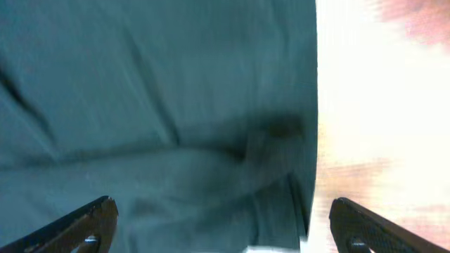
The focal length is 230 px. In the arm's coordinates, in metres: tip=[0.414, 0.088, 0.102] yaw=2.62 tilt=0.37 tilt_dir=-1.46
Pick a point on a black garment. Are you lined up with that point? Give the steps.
Black garment: at (158, 90)
Going straight down, the gripper lands at: (251, 149)
Error right in the image ≈ -0.090 m
Error up in the image ≈ 0.052 m
Image right, in the arm's axes = (cos(yaw), sin(yaw)) = (cos(2.62), sin(2.62)) = (-0.867, 0.498)
Image up, in the arm's axes = (-sin(yaw), cos(yaw)) = (-0.498, -0.867)
Move = error right · image right + error up · image up = -0.090 · (-0.867, 0.498) + 0.052 · (-0.498, -0.867) = (0.052, -0.090) m
New position = tip + move = (0.414, 0.088) + (0.052, -0.090) = (0.466, -0.002) m
Length of the move = √(0.052² + (-0.090)²) = 0.104 m
Lined up (within 0.02 m)? 0.104 ≥ 0.02, so no
